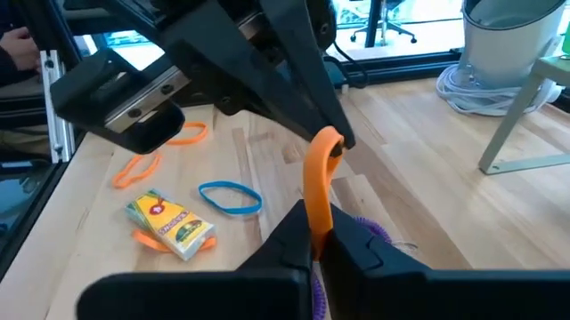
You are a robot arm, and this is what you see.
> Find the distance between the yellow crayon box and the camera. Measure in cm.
It's about 26.9 centimeters away.
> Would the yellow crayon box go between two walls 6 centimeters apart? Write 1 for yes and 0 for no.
1
